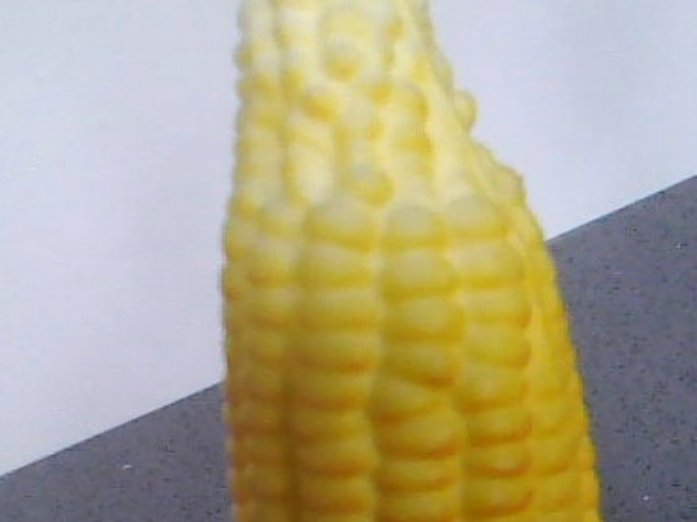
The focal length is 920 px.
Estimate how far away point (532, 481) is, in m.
0.094
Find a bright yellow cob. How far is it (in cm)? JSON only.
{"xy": [416, 489], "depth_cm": 9.0}
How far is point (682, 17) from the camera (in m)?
0.521
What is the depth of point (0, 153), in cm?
44.4
